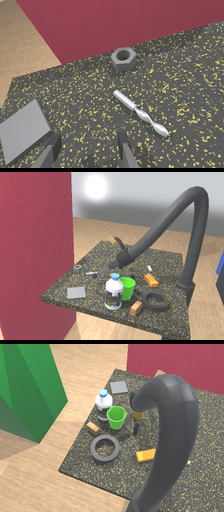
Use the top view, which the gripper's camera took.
Operator: Measure how far the nut near 123,55 and point 139,133 are from each other.
Robot: About 14.0 cm.
Operator: Which of point 156,89 or the nut near 123,55 is the shorter distance from the camera?
Robot: Point 156,89.
Operator: How far is point 139,133 from where the picture was taken?
Robot: About 18.8 cm.
